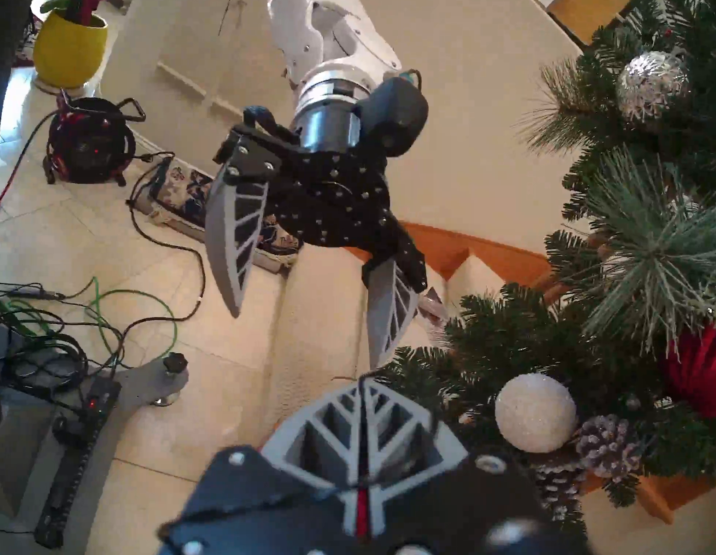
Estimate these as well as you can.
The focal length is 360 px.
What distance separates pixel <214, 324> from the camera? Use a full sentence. Pixel <214, 324> lies at roughly 48.3 in from the camera.
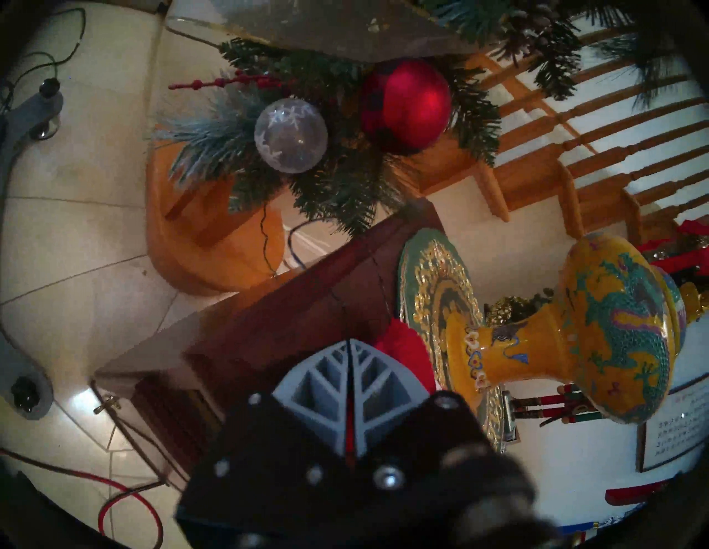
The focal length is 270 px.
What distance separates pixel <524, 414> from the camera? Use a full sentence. Pixel <524, 414> lies at roughly 12.8 in from the camera.
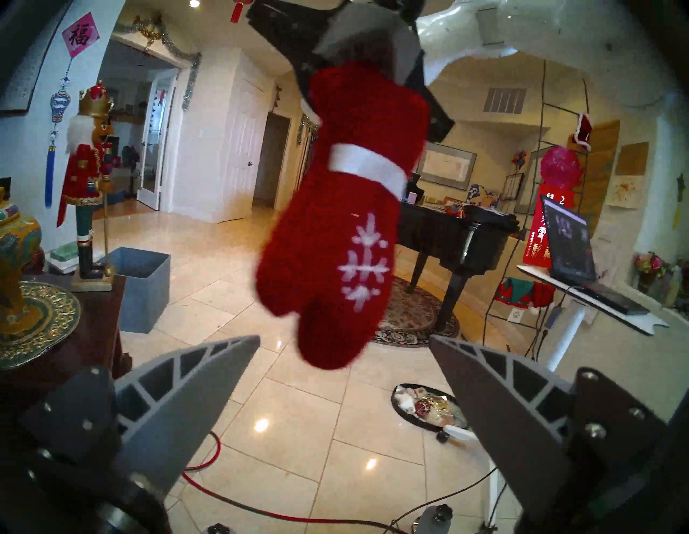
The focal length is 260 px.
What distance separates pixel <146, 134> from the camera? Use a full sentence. Pixel <146, 134> lies at roughly 126.6 in from the camera.
